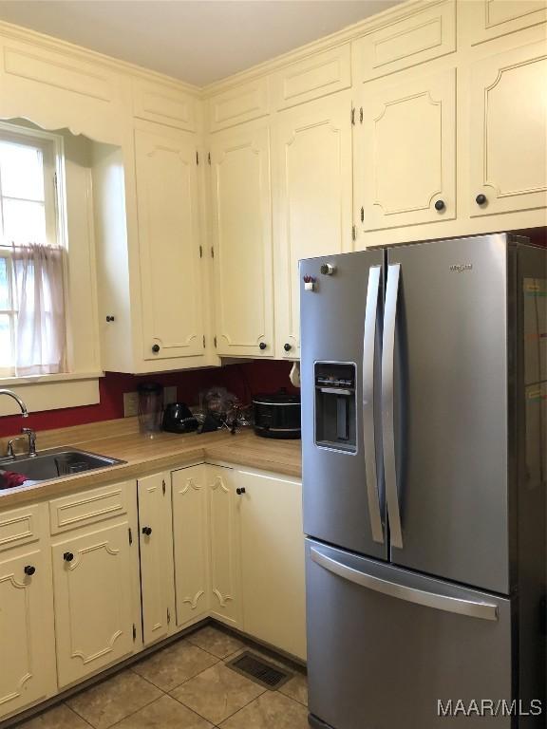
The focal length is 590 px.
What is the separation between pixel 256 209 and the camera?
8.94 ft

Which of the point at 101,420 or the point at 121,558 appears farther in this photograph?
the point at 101,420

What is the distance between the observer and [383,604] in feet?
5.96

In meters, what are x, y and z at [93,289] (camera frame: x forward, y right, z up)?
(2.84, -0.86, 0.36)

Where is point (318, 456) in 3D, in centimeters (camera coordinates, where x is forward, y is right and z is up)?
(198, 15, -31)

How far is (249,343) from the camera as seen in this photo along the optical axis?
2814 mm

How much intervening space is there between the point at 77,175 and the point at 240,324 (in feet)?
3.37

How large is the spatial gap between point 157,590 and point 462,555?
138cm

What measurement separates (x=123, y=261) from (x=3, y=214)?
54 cm

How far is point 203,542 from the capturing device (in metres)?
2.65

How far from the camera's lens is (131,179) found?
2.65m

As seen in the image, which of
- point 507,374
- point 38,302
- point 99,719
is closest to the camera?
point 507,374

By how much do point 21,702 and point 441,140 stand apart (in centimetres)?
244

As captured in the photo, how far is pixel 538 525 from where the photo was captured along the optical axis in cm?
169

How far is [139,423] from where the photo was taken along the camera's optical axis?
2953 mm

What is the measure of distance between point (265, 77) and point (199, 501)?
75.0 inches

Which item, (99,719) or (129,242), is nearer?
(99,719)

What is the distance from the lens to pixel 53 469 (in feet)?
8.41

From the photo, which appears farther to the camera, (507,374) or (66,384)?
(66,384)

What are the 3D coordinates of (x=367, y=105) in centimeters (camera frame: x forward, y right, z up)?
(227, 36, 99)

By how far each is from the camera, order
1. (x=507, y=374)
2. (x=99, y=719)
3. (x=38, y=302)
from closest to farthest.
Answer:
(x=507, y=374) → (x=99, y=719) → (x=38, y=302)

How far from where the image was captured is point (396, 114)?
7.18 ft

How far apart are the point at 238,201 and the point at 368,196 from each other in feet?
2.45
